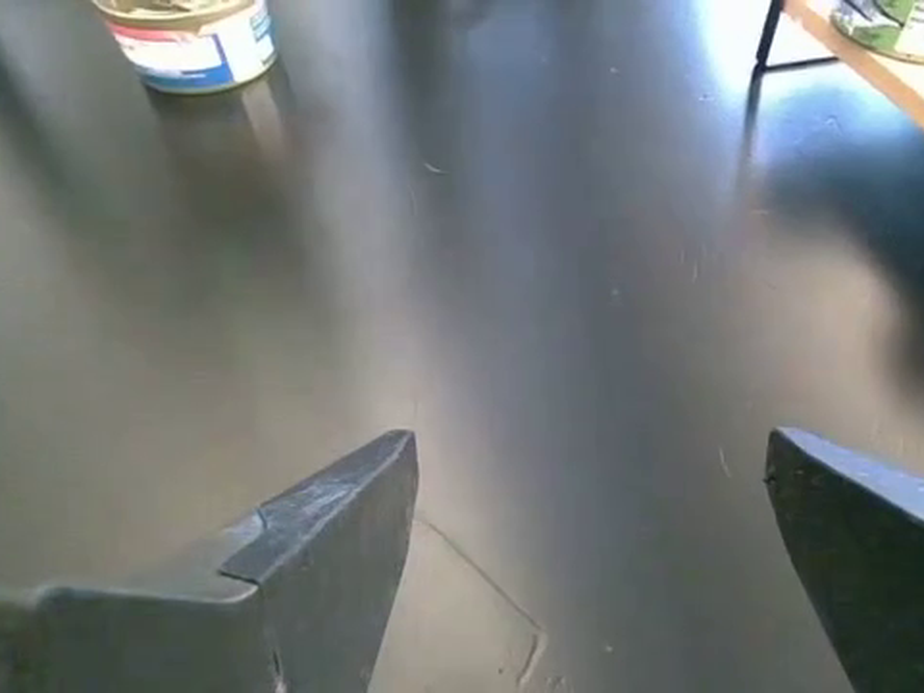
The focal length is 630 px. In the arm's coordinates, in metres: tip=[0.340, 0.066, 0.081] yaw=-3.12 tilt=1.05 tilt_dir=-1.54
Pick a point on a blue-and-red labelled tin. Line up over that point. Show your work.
Blue-and-red labelled tin: pixel (193, 39)
Where the gripper would land: (581, 616)
Gap right in the picture ~ -0.194 m
Gap up in the picture ~ 0.277 m
Picture right, in the arm's axes = (cos(yaw), sin(yaw)) = (cos(-3.12), sin(-3.12)) = (-1.000, -0.022)
Picture up, in the arm's axes = (-sin(yaw), cos(yaw)) = (0.022, -1.000)
Move = gap right * picture right + gap up * picture up = -0.194 * (-1.000, -0.022) + 0.277 * (0.022, -1.000) = (0.200, -0.273) m
Target = tip + move = (0.340, 0.066) + (0.200, -0.273) = (0.540, -0.207) m
Distance to move = sqrt(0.200**2 + (-0.273)**2) = 0.338 m
Lined up before moving (within 0.02 m)? 0.338 >= 0.02, so no
